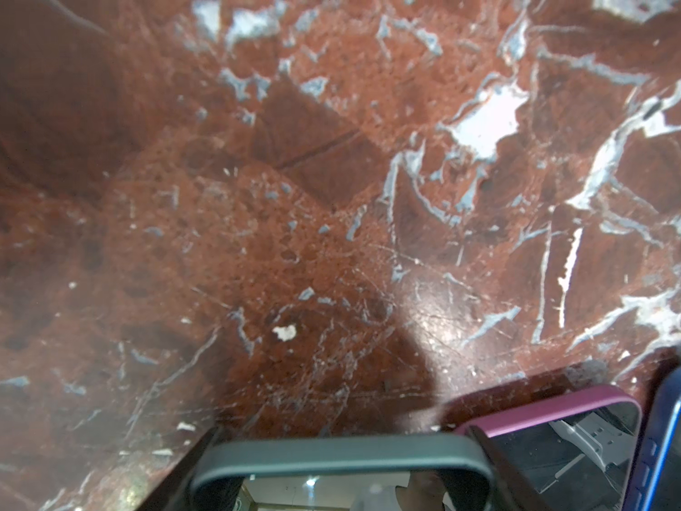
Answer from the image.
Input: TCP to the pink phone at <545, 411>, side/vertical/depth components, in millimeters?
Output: 67 millimetres to the right, then 1 millimetre up, then 10 millimetres forward
